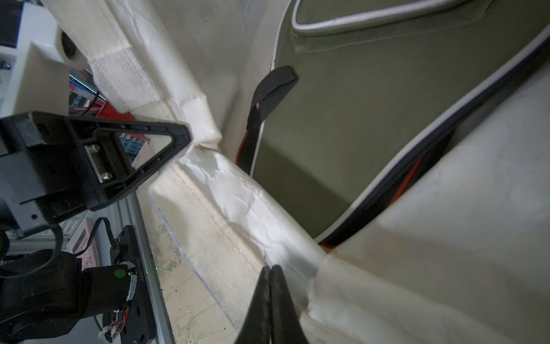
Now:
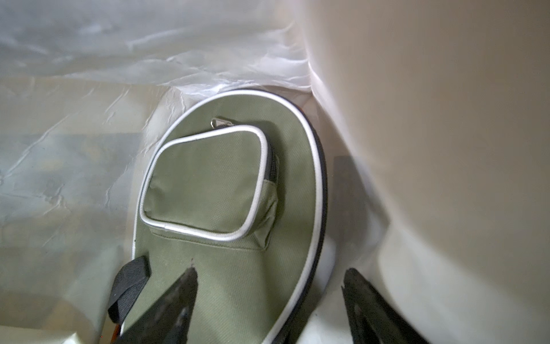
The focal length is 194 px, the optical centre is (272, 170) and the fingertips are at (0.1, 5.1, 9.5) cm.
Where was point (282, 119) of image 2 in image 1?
out of view
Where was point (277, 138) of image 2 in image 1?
out of view
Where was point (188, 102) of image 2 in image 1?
out of view
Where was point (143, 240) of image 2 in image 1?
[284, 59]
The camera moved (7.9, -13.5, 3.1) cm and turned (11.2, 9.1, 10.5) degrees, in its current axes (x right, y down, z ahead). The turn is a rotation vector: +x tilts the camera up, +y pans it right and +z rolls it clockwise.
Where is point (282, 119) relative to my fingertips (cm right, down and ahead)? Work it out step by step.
Match in image 1: out of view, so can't triangulate
Depth by eye: about 14.1 cm
Right of the camera: about 0.7 cm
Down from the camera: about -3.5 cm
Offset = (right, down, depth) - fingertips = (0.7, -3.5, 14.1) - (0.1, 5.1, 9.5) = (0.6, -8.6, 4.6) cm
Would the fingertips close on that exact spot? no
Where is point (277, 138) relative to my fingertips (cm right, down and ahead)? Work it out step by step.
Match in image 1: out of view, so can't triangulate
Depth by eye: about 14.1 cm
Right of the camera: about 0.4 cm
Down from the camera: about -2.1 cm
Offset = (right, down, depth) - fingertips = (0.4, -2.1, 14.1) - (0.1, 5.1, 9.5) = (0.3, -7.2, 4.6) cm
Would the fingertips close on that exact spot? no
